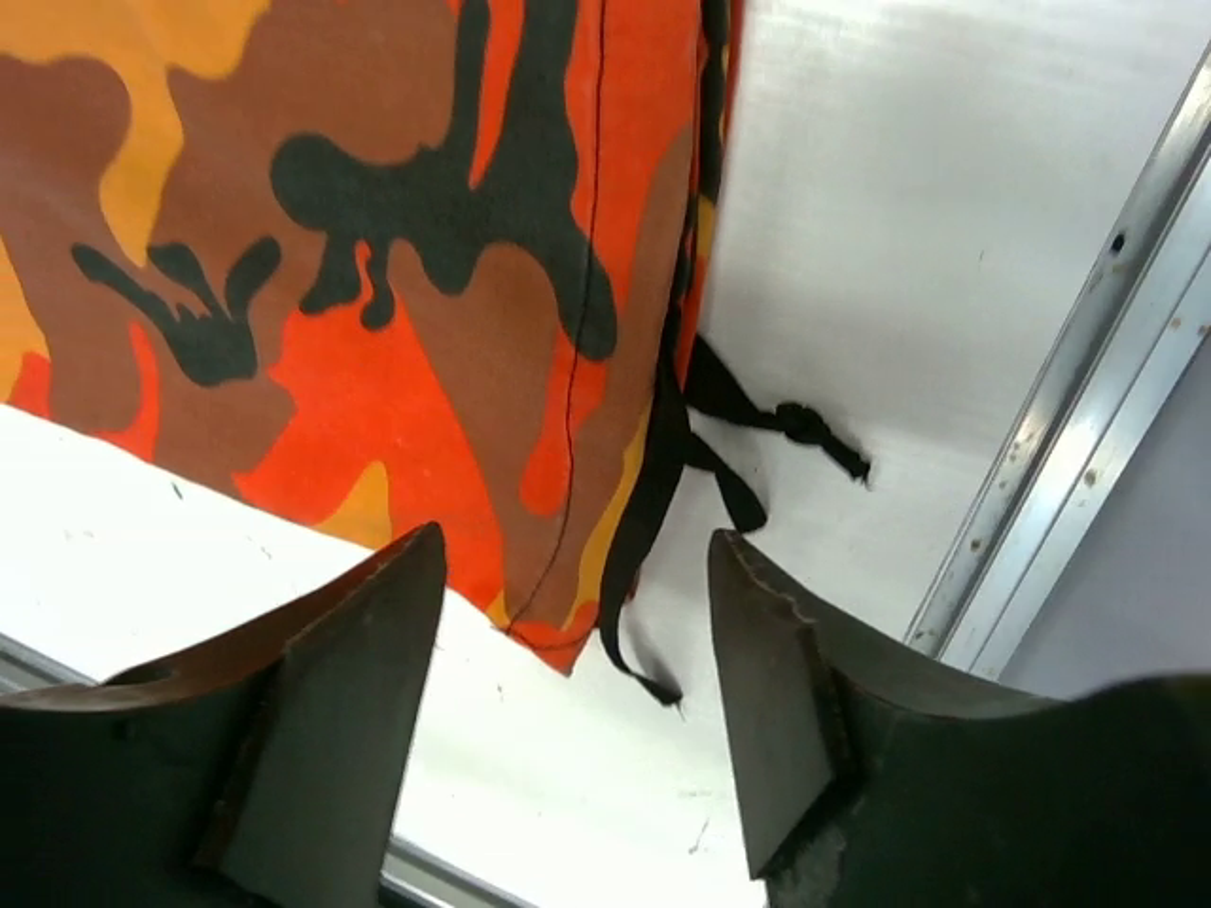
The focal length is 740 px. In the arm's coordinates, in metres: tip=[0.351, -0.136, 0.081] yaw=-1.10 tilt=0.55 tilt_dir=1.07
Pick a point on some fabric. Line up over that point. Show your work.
Fabric: pixel (351, 260)
Going straight down, the gripper lands at: (661, 432)
Error right in the image ≈ -0.096 m
Error up in the image ≈ 0.041 m
Image right, in the arm's axes = (cos(yaw), sin(yaw)) = (cos(-1.10), sin(-1.10)) = (0.454, -0.891)
Image up, in the arm's axes = (-sin(yaw), cos(yaw)) = (0.891, 0.454)
Move = error right * image right + error up * image up = -0.096 * (0.454, -0.891) + 0.041 * (0.891, 0.454) = (-0.007, 0.104) m
New position = tip + move = (0.351, -0.136) + (-0.007, 0.104) = (0.344, -0.032) m
Length of the move = sqrt((-0.007)^2 + 0.104^2) = 0.104 m
Lined up before the move (within 0.02 m)? 0.104 >= 0.02, so no
